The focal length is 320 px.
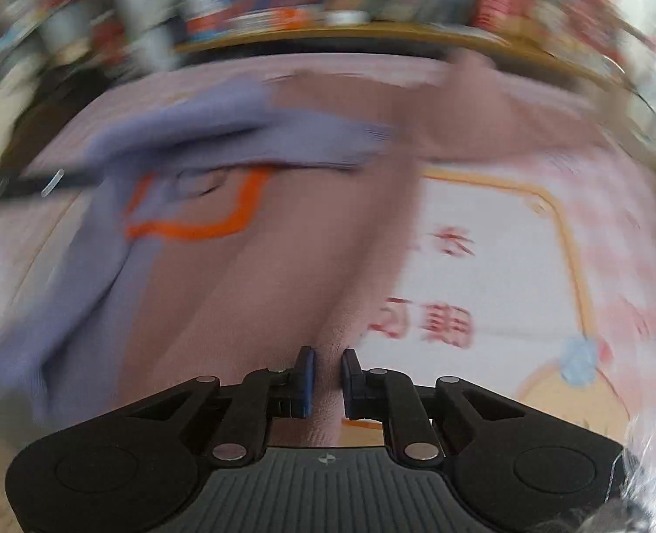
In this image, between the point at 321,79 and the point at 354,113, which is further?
the point at 321,79

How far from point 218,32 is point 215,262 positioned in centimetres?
55.2

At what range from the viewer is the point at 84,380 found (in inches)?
5.66

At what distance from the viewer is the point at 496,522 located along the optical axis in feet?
0.114

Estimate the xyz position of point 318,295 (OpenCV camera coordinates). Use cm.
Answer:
(-0.6, 1.7, 18.9)

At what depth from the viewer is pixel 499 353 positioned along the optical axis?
171mm

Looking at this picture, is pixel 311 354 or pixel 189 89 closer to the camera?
pixel 311 354

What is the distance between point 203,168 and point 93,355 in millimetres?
185

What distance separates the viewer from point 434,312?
0.190 meters

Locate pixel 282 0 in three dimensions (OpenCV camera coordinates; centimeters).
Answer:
(-8.2, -49.6, 45.5)

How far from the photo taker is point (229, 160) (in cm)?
27.2

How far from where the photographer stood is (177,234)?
9.04 inches

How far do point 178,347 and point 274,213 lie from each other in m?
0.119

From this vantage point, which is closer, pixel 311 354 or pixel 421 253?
pixel 311 354

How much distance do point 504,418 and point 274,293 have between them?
14.5 centimetres

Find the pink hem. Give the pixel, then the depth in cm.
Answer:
[329,379], 13.6 cm

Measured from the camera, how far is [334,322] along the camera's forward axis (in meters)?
0.168

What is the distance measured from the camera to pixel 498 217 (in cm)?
23.0
